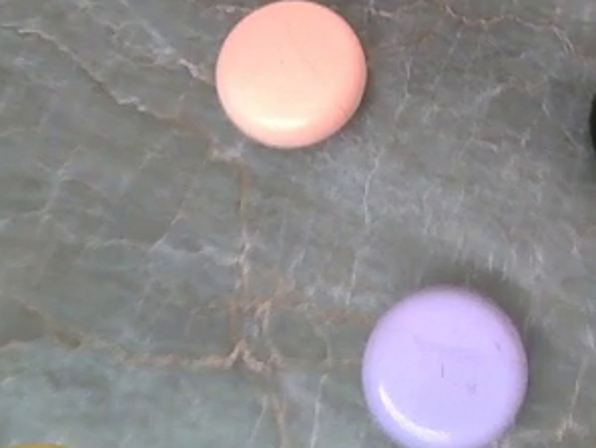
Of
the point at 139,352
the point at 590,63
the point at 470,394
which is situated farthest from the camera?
the point at 139,352

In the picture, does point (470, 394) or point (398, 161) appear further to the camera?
point (398, 161)

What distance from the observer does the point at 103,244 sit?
28.0 cm

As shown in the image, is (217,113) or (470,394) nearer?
(470,394)

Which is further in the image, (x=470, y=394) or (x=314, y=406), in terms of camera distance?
(x=314, y=406)

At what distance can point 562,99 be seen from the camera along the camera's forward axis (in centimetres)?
24.9

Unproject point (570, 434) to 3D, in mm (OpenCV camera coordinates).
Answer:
(83, 64, 232)

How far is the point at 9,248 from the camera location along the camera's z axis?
0.946ft

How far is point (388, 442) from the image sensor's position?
9.66 inches

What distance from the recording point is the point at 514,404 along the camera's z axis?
222mm

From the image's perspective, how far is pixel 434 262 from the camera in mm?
251

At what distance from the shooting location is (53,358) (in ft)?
0.910

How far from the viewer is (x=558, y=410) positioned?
9.21 inches

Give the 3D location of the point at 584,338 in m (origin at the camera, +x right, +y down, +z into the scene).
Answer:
(0.089, 0.036, 0.235)

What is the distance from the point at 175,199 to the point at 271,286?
0.046 meters

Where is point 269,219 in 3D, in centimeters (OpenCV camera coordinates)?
(-0.9, -0.2, 26.7)

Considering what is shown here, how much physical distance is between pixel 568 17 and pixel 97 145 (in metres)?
0.169

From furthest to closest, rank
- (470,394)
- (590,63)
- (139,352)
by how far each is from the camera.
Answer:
(139,352), (590,63), (470,394)

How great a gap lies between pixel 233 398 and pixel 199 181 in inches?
2.87

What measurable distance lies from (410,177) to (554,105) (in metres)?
0.054

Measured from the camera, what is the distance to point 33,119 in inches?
11.62

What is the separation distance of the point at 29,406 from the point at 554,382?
0.171 metres

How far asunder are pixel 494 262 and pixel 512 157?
0.115ft
